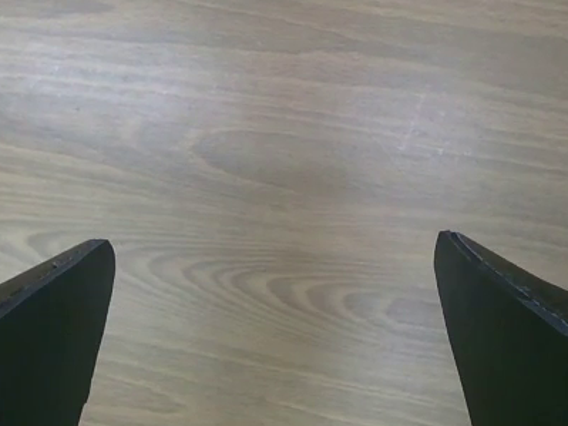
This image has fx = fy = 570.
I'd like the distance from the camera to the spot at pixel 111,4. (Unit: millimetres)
around 301 millimetres
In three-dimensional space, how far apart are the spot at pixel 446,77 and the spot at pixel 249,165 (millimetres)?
around 115 millimetres
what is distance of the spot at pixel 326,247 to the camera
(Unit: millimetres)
around 305 millimetres
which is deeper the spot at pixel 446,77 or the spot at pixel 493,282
the spot at pixel 446,77
